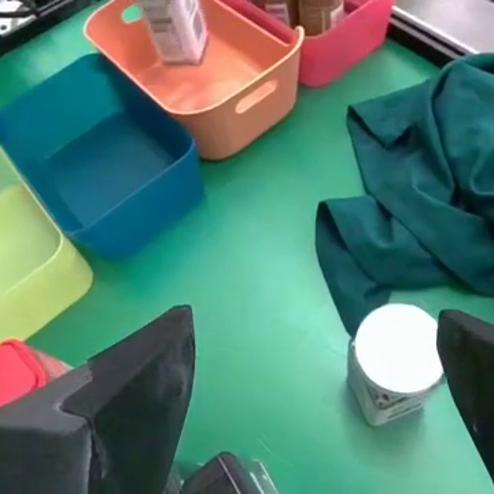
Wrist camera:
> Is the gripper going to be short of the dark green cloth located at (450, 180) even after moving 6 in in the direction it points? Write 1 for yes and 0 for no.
1
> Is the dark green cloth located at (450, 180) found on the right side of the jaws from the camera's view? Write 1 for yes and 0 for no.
1
